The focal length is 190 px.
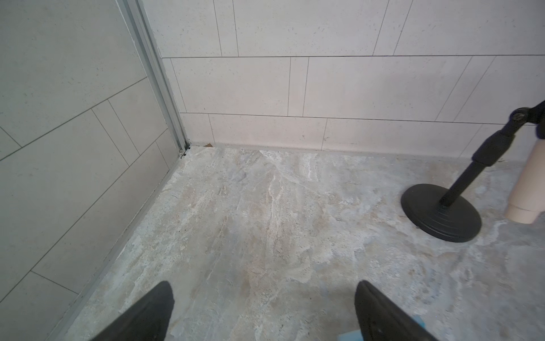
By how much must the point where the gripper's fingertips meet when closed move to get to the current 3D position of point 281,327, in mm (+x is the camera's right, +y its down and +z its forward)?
(25, 123, 148)

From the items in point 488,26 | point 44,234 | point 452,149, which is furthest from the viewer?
point 452,149

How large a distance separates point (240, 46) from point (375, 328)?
465 millimetres

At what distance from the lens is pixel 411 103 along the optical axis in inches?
16.46

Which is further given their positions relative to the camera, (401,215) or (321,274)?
(401,215)

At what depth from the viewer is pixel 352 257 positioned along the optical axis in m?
0.30

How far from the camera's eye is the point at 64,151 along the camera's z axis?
11.58 inches

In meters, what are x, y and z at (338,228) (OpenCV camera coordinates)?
(0.135, 0.079, 0.337)

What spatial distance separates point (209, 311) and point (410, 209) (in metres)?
0.37

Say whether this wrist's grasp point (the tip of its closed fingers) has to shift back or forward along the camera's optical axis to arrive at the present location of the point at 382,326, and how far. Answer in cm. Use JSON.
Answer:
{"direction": "back", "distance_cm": 2.2}

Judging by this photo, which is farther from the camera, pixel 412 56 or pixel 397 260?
pixel 412 56

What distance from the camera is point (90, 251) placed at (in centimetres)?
34.0

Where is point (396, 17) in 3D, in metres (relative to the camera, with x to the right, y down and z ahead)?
(0.235, -0.268, 0.335)

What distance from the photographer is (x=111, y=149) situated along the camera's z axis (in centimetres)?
37.0

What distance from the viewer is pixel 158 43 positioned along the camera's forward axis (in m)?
0.42

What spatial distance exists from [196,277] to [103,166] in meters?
0.27

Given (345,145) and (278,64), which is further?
(345,145)

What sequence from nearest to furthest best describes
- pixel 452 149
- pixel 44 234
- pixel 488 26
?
pixel 44 234 → pixel 488 26 → pixel 452 149

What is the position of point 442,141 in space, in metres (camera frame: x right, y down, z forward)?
(0.434, -0.090, 0.459)

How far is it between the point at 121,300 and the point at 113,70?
1.230 ft

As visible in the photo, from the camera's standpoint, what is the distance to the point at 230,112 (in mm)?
499

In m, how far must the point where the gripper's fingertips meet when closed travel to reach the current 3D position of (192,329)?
0.22

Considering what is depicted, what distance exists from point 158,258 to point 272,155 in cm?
31.7

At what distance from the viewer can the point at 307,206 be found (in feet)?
1.23

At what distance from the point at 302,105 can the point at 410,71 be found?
21.9 centimetres

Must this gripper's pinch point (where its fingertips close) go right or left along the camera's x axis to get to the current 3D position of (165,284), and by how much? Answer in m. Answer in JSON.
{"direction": "left", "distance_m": 0.047}

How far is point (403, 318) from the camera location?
0.07 meters
